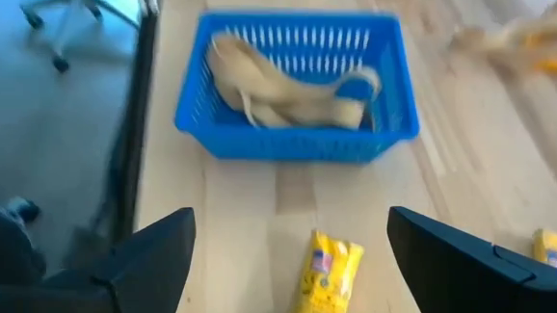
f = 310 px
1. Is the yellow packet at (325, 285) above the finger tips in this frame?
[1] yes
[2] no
[2]
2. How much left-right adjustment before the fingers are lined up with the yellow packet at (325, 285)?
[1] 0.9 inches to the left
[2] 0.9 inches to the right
[2]
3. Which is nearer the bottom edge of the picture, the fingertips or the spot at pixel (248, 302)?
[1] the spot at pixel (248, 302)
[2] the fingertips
[1]
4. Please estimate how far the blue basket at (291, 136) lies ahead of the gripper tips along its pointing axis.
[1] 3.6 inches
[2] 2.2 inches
[1]
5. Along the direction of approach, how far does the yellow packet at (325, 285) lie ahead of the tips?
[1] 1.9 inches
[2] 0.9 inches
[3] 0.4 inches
[1]
